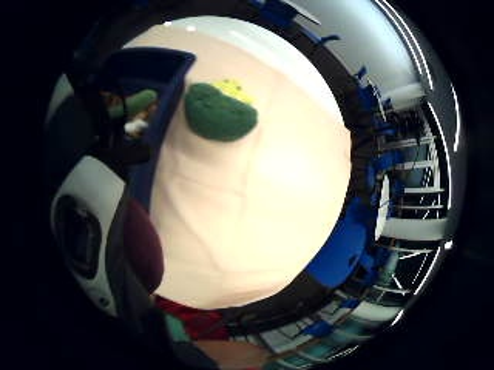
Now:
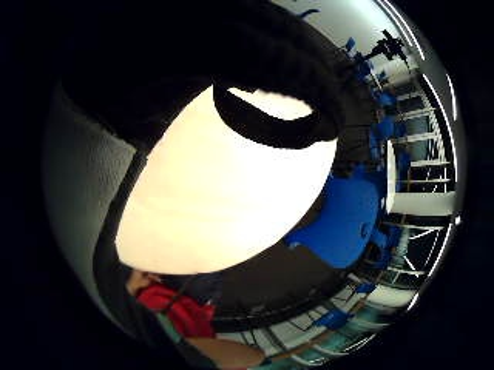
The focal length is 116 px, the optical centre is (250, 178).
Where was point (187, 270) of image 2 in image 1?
[243, 302]
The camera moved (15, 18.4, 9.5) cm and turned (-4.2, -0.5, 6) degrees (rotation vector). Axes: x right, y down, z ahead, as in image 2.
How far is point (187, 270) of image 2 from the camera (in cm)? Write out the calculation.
Match in image 1: (243, 302)
Lens distortion: too large to triangulate
Depth ≈ 17.7 cm
